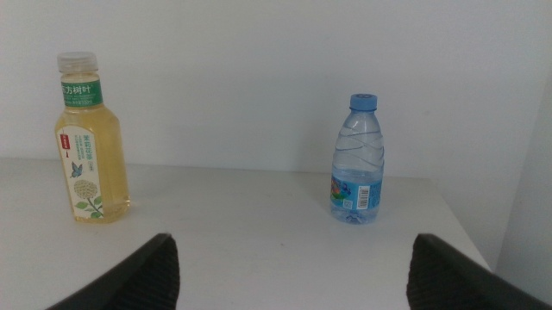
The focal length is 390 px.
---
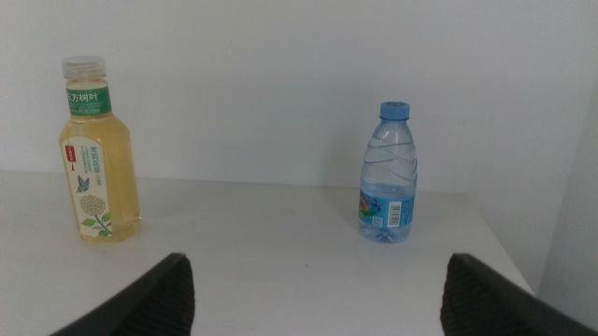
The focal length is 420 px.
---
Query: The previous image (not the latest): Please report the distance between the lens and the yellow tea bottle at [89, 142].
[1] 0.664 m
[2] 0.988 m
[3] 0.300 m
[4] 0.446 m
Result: [4] 0.446 m
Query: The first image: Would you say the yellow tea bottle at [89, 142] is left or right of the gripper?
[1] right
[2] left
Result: [2] left
